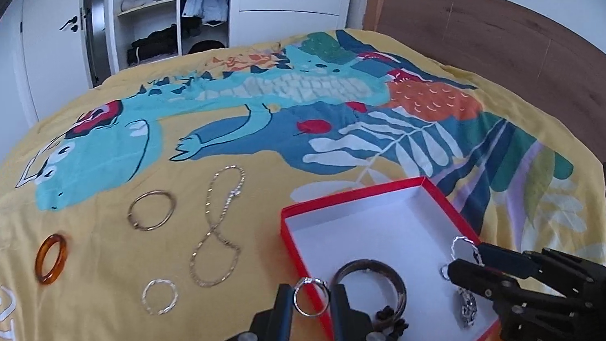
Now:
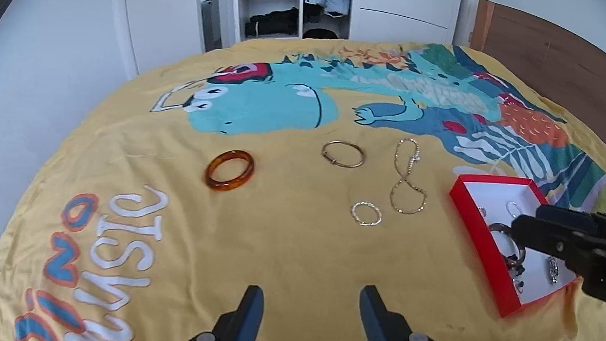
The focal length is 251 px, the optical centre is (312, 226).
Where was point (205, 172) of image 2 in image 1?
[35, 265]
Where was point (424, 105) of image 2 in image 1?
[277, 108]
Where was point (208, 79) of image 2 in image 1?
[66, 134]
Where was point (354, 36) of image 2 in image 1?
[234, 41]
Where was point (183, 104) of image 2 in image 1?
[38, 173]
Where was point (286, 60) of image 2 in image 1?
[141, 90]
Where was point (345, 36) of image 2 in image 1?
[227, 44]
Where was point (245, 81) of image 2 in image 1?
[91, 130]
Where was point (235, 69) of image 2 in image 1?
[91, 115]
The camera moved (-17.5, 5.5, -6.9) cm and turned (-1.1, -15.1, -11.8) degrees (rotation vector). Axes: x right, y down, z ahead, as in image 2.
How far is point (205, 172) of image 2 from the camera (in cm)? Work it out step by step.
Match in image 1: (35, 265)
Lens distortion: too large to triangulate
Estimated depth ≈ 34.5 cm
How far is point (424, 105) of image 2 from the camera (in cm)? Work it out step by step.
Match in image 1: (277, 108)
Lens distortion: too large to triangulate
Estimated depth ≈ 52.4 cm
